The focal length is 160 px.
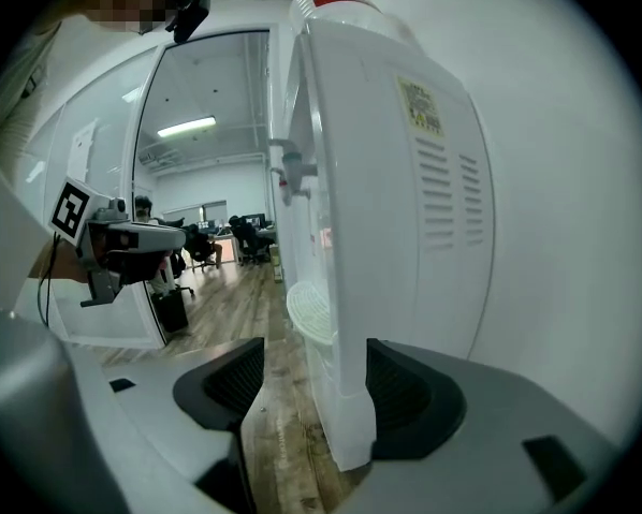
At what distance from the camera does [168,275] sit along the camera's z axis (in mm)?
1184

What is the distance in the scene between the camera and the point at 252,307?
1.305m

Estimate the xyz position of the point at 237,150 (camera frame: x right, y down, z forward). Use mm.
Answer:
(-2121, -2783, 3526)

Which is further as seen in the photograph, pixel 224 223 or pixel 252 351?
pixel 224 223

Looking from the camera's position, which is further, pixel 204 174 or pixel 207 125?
pixel 204 174

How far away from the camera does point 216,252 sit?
3649 mm

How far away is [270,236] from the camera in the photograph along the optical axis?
3795mm

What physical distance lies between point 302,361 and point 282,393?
193 millimetres

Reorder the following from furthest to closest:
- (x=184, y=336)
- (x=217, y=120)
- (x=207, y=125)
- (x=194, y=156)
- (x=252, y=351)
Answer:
(x=194, y=156) > (x=217, y=120) > (x=207, y=125) > (x=184, y=336) > (x=252, y=351)

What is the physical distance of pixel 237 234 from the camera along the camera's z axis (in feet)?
10.406

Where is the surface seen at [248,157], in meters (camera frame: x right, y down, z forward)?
(-1.877, -2.652, 3.705)

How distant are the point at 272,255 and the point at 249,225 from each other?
170.5 centimetres

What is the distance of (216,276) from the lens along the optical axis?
2637 millimetres

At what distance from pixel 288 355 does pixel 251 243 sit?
304.5cm

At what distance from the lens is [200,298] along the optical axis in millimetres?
1565

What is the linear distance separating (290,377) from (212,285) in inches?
80.18

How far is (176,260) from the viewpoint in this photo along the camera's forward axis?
160.4 centimetres

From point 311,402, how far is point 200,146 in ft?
16.705

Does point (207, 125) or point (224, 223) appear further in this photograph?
point (224, 223)

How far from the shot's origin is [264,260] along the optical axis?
3723 mm

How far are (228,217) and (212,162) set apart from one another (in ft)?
5.123

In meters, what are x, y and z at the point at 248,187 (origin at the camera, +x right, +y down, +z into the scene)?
(-1.908, -1.873, 3.934)

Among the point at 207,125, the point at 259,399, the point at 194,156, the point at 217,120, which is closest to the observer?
the point at 259,399
